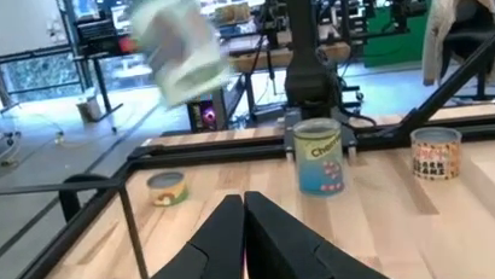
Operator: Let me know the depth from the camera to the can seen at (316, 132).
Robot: It's roughly 55.7 cm from the lens.
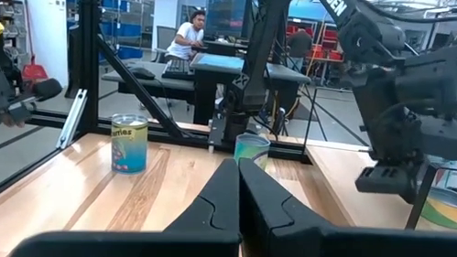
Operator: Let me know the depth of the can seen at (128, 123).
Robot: It's roughly 54.5 cm from the lens.
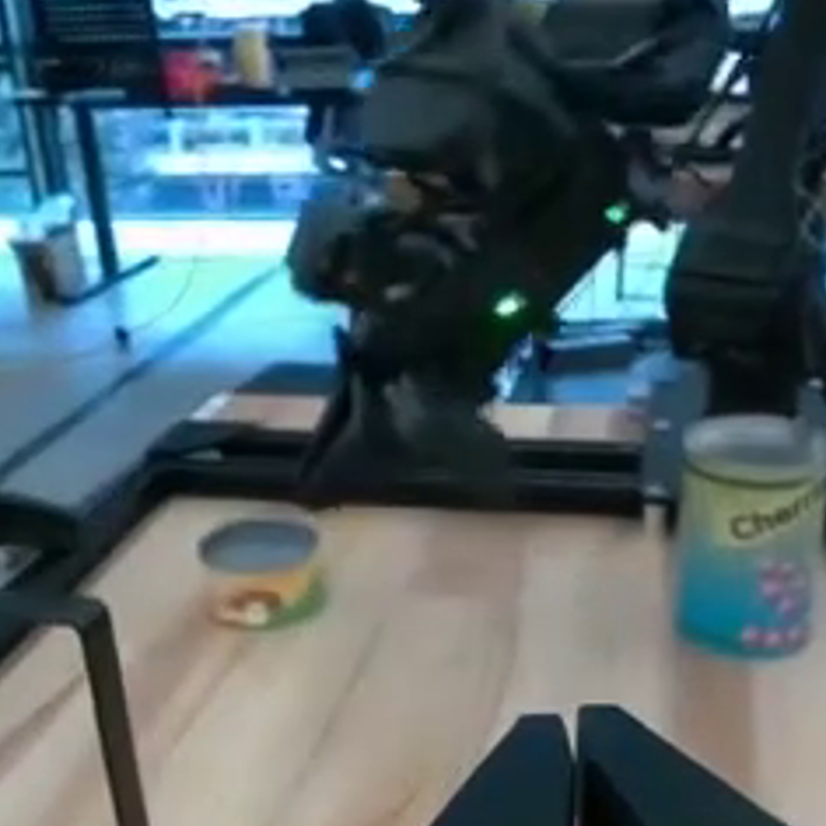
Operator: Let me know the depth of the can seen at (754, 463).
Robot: It's roughly 49.8 cm from the lens.
